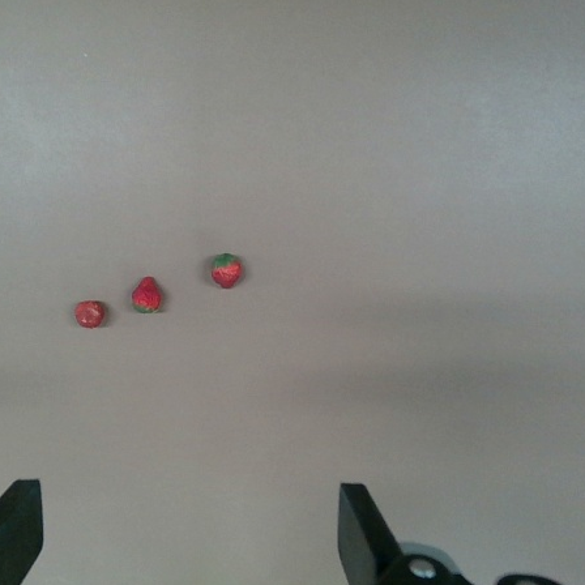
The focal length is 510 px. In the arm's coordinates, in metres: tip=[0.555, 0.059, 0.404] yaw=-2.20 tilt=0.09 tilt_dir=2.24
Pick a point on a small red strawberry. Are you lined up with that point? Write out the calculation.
Small red strawberry: at (227, 268)
Where the gripper would land: (224, 291)
Gap right in the picture ≈ 0.005 m
Gap up in the picture ≈ 0.029 m
Picture right, in the arm's axes = (cos(yaw), sin(yaw)) = (cos(-2.20), sin(-2.20)) = (-0.589, -0.808)
Picture up, in the arm's axes = (-sin(yaw), cos(yaw)) = (0.808, -0.589)
Move = gap right × picture right + gap up × picture up = 0.005 × (-0.589, -0.808) + 0.029 × (0.808, -0.589) = (0.020, -0.021) m
Target = tip + move = (0.555, 0.059) + (0.020, -0.021) = (0.575, 0.038) m
Length of the move = √(0.020² + (-0.021)²) = 0.029 m
Lined up (within 0.02 m)? 0.029 ≥ 0.02, so no
